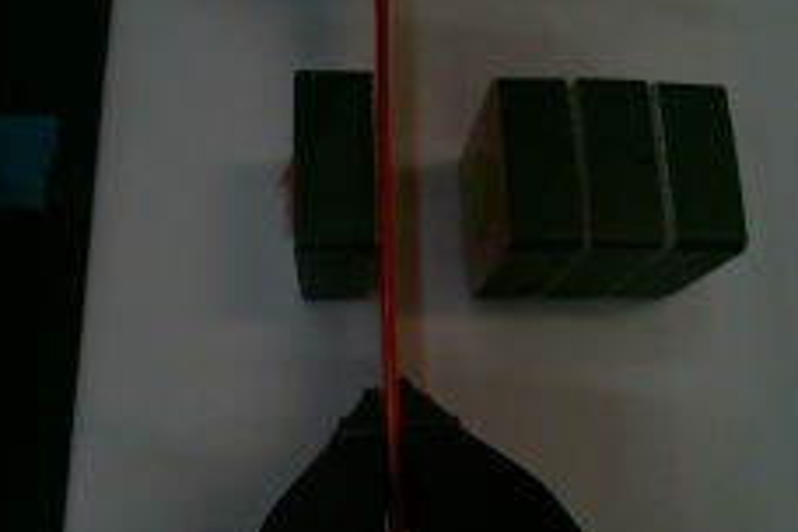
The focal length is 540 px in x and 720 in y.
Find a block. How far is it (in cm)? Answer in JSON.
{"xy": [334, 236], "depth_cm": 11.9}
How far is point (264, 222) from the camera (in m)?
0.156
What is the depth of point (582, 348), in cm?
15.7
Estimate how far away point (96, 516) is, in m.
0.139
